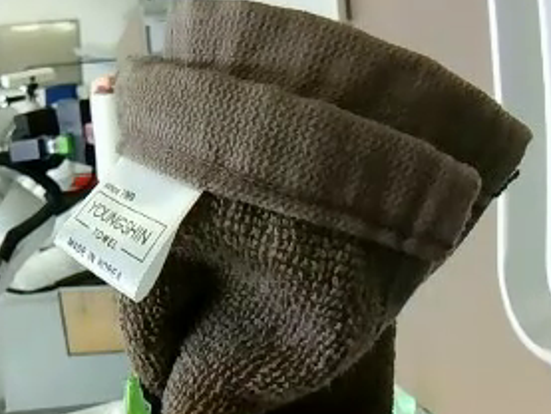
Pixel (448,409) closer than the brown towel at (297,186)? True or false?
false
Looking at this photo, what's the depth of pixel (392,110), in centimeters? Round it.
12 centimeters
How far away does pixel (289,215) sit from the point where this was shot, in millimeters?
111 millimeters
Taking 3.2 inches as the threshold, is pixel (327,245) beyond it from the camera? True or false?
true
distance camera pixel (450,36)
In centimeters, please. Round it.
50 centimeters
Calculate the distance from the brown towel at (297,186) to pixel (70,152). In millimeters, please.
828 millimeters
